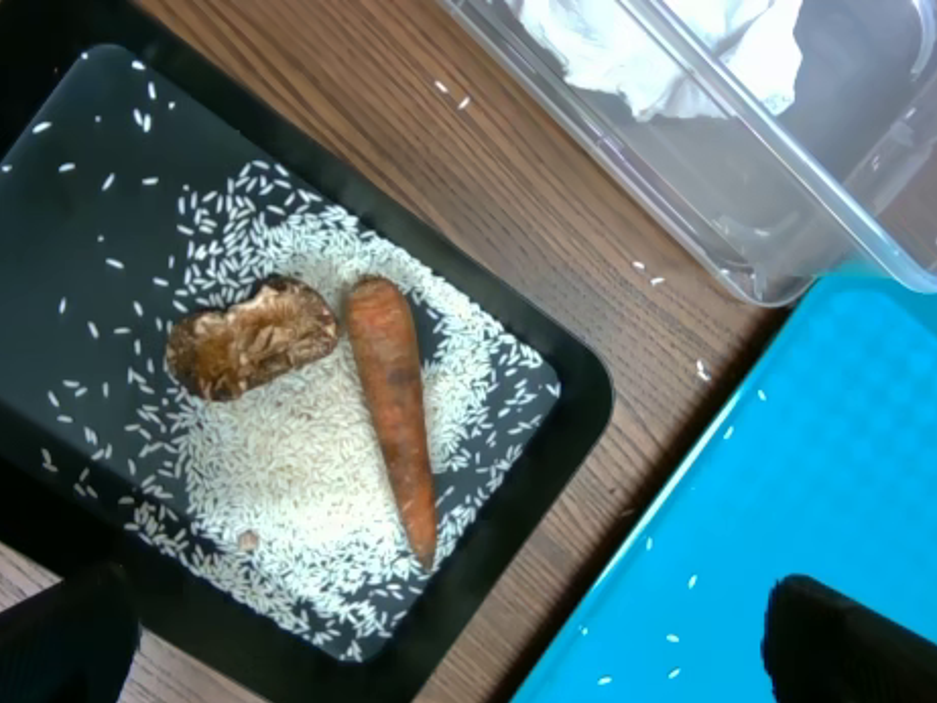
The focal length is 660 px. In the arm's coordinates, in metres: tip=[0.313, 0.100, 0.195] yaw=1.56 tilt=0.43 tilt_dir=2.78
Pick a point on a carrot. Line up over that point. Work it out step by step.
Carrot: at (391, 415)
Spot straight below the gripper: (381, 427)
Offset right in the picture ~ 0.004 m
Offset up in the picture ~ 0.005 m
Picture right, in the arm's axes = (cos(yaw), sin(yaw)) = (cos(1.56), sin(1.56)) = (0.011, 1.000)
Picture up, in the arm's axes = (-sin(yaw), cos(yaw)) = (-1.000, 0.011)
Move = offset right * picture right + offset up * picture up = 0.004 * (0.011, 1.000) + 0.005 * (-1.000, 0.011) = (-0.005, 0.004) m
New position = tip + move = (0.313, 0.100) + (-0.005, 0.004) = (0.308, 0.104) m
Length of the move = sqrt((-0.005)**2 + 0.004**2) = 0.006 m
Lined up already (within 0.02 m)? 0.006 < 0.02, so yes
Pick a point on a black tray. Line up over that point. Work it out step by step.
Black tray: at (25, 265)
Spot straight below the gripper: (381, 427)
Offset right in the picture ~ -0.143 m
Offset up in the picture ~ 0.063 m
Picture right, in the arm's axes = (cos(yaw), sin(yaw)) = (cos(1.56), sin(1.56)) = (0.011, 1.000)
Picture up, in the arm's axes = (-sin(yaw), cos(yaw)) = (-1.000, 0.011)
Move = offset right * picture right + offset up * picture up = -0.143 * (0.011, 1.000) + 0.063 * (-1.000, 0.011) = (-0.065, -0.142) m
New position = tip + move = (0.313, 0.100) + (-0.065, -0.142) = (0.248, -0.042) m
Length of the move = sqrt((-0.065)**2 + (-0.142)**2) = 0.156 m
Lined up already (within 0.02 m)? 0.156 >= 0.02, so no
